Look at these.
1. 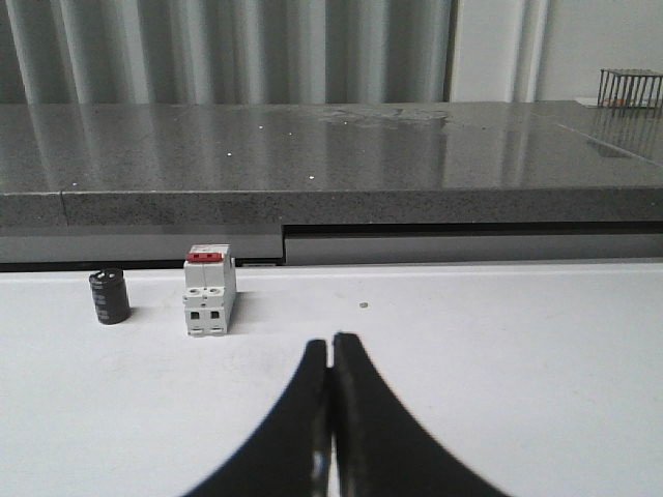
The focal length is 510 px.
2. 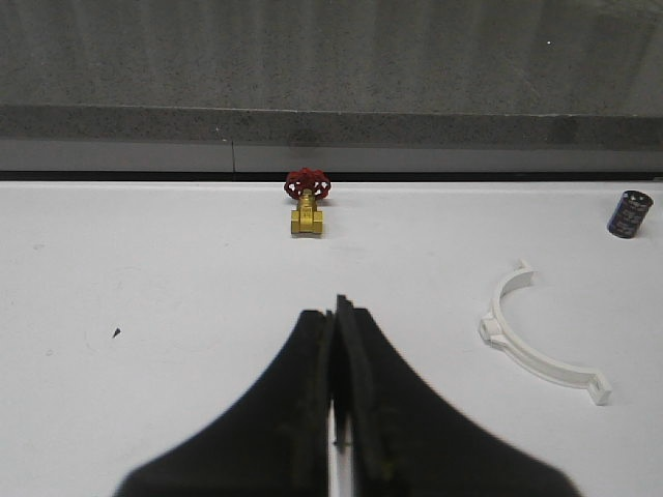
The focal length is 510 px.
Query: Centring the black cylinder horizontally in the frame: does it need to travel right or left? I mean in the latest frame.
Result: left
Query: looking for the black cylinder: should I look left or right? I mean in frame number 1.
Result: left
